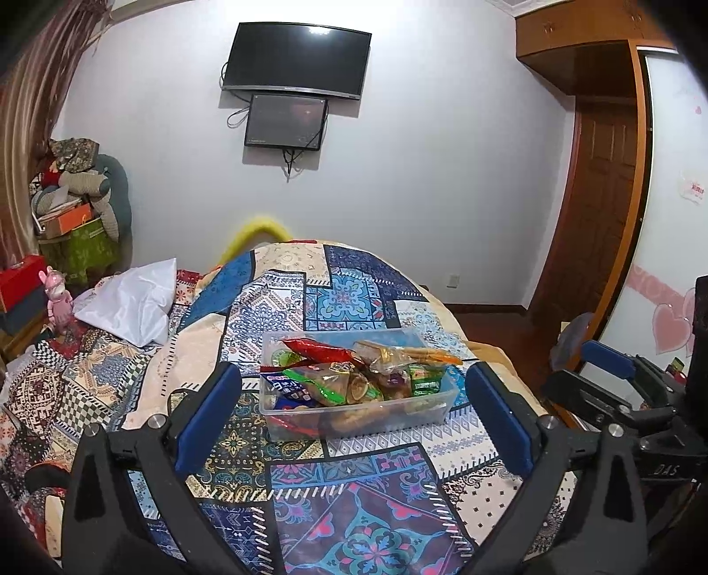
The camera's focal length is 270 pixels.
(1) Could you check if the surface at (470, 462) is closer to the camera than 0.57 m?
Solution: yep
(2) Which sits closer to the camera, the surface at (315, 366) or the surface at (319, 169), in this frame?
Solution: Looks like the surface at (315, 366).
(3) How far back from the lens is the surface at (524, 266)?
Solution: 1.94 m or so.
